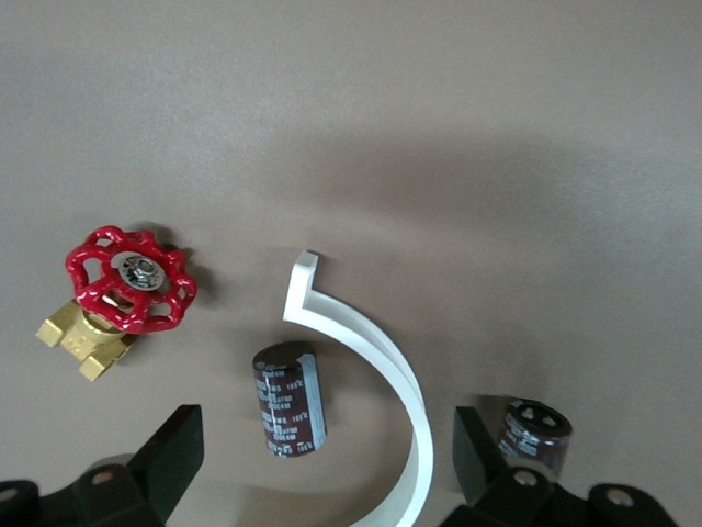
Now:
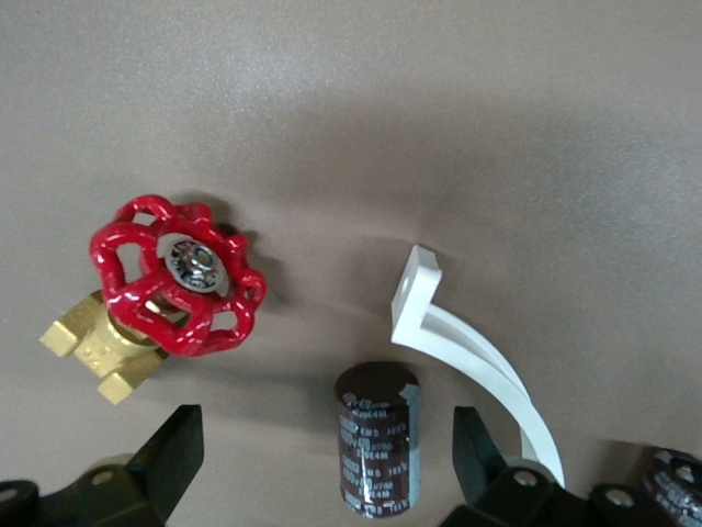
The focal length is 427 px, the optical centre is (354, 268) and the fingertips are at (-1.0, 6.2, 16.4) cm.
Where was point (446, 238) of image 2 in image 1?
[329, 245]
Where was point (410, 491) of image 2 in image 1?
[314, 435]
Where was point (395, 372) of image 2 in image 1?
[299, 347]
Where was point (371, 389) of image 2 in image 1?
[277, 358]
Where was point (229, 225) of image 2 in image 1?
[172, 245]
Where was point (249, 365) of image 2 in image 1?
[192, 347]
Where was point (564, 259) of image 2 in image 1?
[420, 255]
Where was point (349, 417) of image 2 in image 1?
[260, 379]
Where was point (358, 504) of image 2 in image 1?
[275, 448]
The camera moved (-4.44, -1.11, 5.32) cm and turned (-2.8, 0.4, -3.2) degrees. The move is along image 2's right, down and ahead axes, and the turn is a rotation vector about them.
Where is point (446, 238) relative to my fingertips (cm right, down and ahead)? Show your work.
Match in image 1: (329, 245)
Lens distortion: small
Corrected for the turn = (329, 245) rotated by (2.8, -0.4, 3.2) degrees = (328, 223)
Disparity in x = 328 - 446 = -118 px
Pixels from centre = 328 - 354 = -26 px
Depth = (focal length · move right - pixels from centre · move ahead) / disparity = (427 · (-4.44) - (-26) · 5.32) / (-118) = (-1895.88 - (-138.32)) / (-118) = -1757.56 / (-118) = 14.9 cm
Right of the camera = (x - centre x) · depth / focal length = (446 - 354) · 14.9 / 427 = 3.2 cm
Down from the camera = (y - centre y) · depth / focal length = (238 - 268) · 14.9 / 427 = -1.0 cm
Offset = (right, down, depth) - fingertips = (3.2, -1.0, 14.9) - (-1.0, 6.2, 16.4) = (4.2, -7.2, -1.5) cm
Between the fingers? no
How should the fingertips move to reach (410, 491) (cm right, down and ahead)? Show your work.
Match in image 1: (314, 435)
Lens distortion: small
Corrected for the turn = (314, 435) rotated by (2.8, -0.4, 3.2) degrees = (303, 409)
Disparity in x = 303 - 410 = -107 px
Pixels from centre = 303 - 354 = -51 px
Depth = (focal length · move right - pixels from centre · move ahead) / disparity = (427 · (-4.44) - (-51) · 5.32) / (-107) = (-1895.88 - (-271.32)) / (-107) = -1624.56 / (-107) = 15.2 cm
Right of the camera = (x - centre x) · depth / focal length = (410 - 354) · 15.2 / 427 = 2.0 cm
Down from the camera = (y - centre y) · depth / focal length = (491 - 268) · 15.2 / 427 = 7.9 cm
Offset = (right, down, depth) - fingertips = (2.0, 7.9, 15.2) - (-1.0, 6.2, 16.4) = (3.0, 1.7, -1.2) cm
Between the fingers? maybe
